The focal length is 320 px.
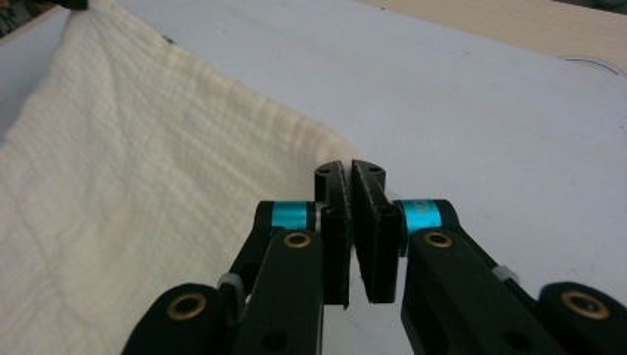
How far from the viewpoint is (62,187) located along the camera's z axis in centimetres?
23.2

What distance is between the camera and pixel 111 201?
21.3 centimetres

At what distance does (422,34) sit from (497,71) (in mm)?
64

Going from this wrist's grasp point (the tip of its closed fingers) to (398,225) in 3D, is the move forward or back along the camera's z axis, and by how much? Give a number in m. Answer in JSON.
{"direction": "back", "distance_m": 0.034}

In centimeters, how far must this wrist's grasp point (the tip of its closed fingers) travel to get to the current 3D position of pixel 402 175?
7.8

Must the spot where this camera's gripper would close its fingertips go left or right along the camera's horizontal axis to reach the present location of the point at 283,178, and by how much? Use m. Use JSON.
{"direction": "left", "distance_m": 0.027}

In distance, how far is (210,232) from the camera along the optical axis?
0.184 metres

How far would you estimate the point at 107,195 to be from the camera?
0.714 feet

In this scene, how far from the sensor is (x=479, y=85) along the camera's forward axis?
0.203m

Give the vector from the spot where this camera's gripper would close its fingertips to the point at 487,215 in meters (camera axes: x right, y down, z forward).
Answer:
(0.076, 0.012, 0.044)

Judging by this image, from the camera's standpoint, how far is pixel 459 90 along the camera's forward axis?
8.00 inches

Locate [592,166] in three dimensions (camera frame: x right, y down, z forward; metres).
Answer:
(0.139, -0.005, 0.159)

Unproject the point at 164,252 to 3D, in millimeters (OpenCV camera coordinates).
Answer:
(-85, 43, 183)

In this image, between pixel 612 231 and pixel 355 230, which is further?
pixel 612 231

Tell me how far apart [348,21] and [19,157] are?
0.295 metres

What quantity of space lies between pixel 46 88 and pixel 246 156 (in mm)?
251

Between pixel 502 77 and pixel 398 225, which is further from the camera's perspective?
pixel 502 77

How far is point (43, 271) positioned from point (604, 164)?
1.037 ft

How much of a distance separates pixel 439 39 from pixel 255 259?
226mm

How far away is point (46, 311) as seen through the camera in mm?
178

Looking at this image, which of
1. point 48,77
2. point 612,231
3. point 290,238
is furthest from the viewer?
point 48,77

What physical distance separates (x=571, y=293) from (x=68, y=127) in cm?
33.8

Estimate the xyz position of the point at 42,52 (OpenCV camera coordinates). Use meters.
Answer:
(-0.308, -0.142, 0.363)

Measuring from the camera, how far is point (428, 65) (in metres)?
0.222

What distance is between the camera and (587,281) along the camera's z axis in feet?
0.435

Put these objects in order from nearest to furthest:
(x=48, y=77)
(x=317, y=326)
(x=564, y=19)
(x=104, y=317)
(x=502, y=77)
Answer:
(x=317, y=326) < (x=104, y=317) < (x=502, y=77) < (x=564, y=19) < (x=48, y=77)

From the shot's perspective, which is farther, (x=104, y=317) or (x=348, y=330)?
(x=104, y=317)
